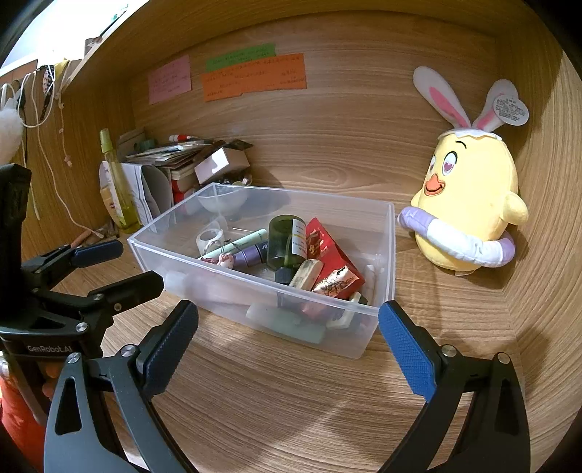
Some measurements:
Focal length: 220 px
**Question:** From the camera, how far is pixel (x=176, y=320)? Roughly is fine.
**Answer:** 9 cm

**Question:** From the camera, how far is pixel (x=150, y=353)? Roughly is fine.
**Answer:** 6 cm

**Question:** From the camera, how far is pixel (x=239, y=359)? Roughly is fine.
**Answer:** 17 cm

